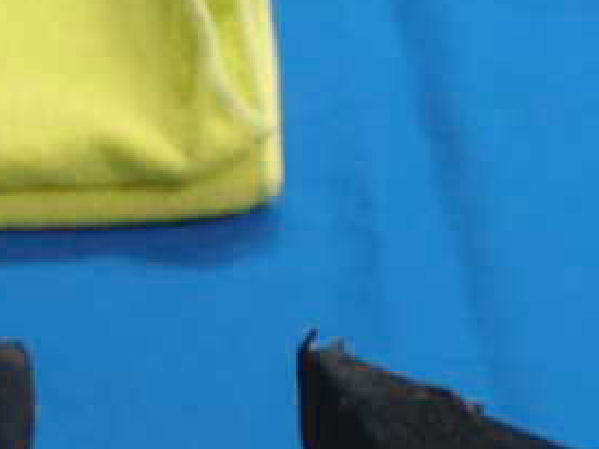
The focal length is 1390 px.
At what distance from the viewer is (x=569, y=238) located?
39.0 cm

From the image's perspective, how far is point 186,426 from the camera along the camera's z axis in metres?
0.348

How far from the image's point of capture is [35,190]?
380 millimetres

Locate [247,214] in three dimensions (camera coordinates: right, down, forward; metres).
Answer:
(-0.015, -0.003, 0.394)

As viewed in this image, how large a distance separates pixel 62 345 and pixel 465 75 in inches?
6.06

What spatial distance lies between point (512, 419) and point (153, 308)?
3.87 inches

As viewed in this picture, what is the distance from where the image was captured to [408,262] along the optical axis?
1.257 ft

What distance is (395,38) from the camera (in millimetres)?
444

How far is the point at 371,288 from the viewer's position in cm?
37.7

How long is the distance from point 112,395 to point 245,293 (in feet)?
0.156

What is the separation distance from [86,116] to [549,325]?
0.136m

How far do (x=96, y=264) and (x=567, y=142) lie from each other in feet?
0.466

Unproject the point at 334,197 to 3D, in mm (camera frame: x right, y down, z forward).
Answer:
(10, -8, 398)

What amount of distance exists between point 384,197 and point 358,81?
4.8cm

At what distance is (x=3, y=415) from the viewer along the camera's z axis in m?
0.143

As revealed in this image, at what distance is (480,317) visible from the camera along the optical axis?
371 millimetres

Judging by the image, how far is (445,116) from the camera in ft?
1.384

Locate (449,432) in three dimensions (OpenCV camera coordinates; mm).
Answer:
(13, 19, 125)
